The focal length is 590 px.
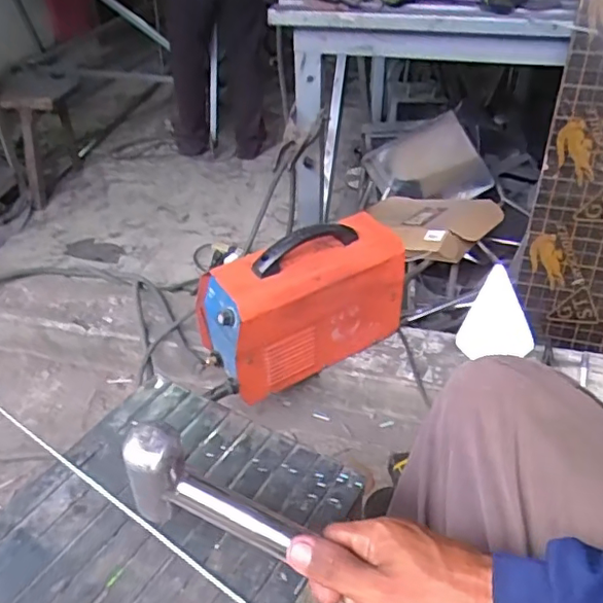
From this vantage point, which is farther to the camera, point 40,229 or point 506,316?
point 40,229

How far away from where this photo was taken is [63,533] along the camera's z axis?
0.480 meters

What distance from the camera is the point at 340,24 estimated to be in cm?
96.9

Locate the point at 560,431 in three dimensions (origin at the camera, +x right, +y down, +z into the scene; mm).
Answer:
(185, 93, 419)

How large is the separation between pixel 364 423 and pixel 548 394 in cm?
63.7

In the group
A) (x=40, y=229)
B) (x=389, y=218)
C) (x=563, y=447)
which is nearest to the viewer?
(x=563, y=447)

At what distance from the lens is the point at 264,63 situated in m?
2.270

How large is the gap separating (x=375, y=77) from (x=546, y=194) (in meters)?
1.243

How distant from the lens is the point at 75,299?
117.8 cm

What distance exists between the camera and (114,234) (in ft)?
6.633

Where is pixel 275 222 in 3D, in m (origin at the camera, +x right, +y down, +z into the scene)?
(-0.092, -0.277, 2.065)

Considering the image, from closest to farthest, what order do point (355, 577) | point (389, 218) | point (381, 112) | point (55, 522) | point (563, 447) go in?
point (355, 577) → point (563, 447) → point (55, 522) → point (389, 218) → point (381, 112)

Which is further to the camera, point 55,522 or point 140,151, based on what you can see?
point 140,151

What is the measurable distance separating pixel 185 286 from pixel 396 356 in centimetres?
93.7

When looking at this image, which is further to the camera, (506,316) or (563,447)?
(506,316)

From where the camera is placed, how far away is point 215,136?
2524mm

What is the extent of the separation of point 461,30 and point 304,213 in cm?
51.2

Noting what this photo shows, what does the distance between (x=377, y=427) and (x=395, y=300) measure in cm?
23.0

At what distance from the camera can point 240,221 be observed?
2.079 m

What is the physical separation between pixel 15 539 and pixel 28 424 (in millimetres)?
612

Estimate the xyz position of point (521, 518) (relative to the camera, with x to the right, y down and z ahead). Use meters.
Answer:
(0.154, 0.152, 0.411)

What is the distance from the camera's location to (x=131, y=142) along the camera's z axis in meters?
2.604

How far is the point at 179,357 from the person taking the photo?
1085 mm
